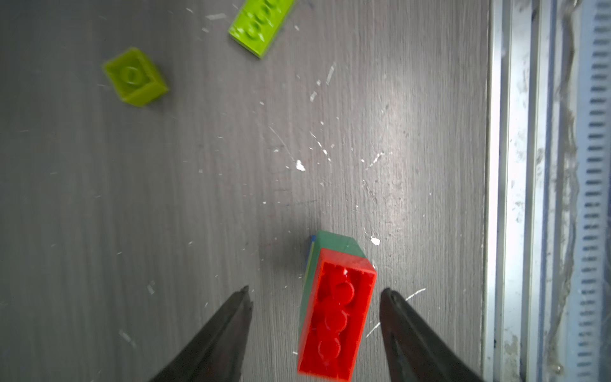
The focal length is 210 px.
In the gripper's camera frame, the direction toward the red brick at pixel (337, 317) is down.
The forward distance from the fingertips along the gripper's pointing direction to the red brick at pixel (337, 317) is 0.01 m.
